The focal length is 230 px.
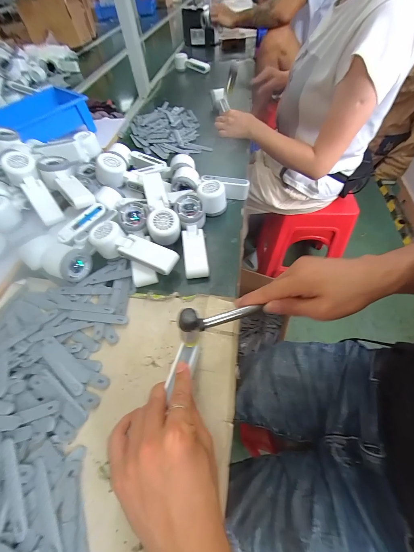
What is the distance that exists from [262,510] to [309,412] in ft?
0.568

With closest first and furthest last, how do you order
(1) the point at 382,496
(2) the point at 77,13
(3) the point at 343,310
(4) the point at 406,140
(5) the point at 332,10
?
(3) the point at 343,310 → (1) the point at 382,496 → (5) the point at 332,10 → (4) the point at 406,140 → (2) the point at 77,13

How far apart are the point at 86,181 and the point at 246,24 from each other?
3.604ft

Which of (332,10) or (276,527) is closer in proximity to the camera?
(276,527)

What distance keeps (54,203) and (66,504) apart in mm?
468

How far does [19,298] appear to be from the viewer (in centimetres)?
39.1

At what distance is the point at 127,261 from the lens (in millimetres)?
411

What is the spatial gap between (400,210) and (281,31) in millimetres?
1093

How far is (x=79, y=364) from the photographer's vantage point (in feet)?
1.063

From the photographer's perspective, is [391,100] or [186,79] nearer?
[391,100]

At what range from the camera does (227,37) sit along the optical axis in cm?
110.2

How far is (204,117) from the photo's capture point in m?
0.732

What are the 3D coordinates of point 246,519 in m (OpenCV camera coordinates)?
(0.065, 0.403, 0.380)

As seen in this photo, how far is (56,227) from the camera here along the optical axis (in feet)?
1.468

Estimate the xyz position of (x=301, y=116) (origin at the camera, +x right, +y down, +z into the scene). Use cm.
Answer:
(24.1, -40.8, 58.5)

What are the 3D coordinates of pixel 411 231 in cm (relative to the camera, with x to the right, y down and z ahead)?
(110.3, -24.0, 123.6)

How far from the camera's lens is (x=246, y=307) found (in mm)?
292

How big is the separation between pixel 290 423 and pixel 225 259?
0.335 meters

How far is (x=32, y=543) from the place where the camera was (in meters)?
0.226

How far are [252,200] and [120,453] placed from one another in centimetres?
76.3

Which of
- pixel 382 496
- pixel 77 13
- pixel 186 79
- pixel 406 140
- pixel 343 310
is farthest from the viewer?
pixel 77 13

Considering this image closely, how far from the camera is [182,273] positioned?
41.9 centimetres

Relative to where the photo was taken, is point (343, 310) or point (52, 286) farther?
point (52, 286)
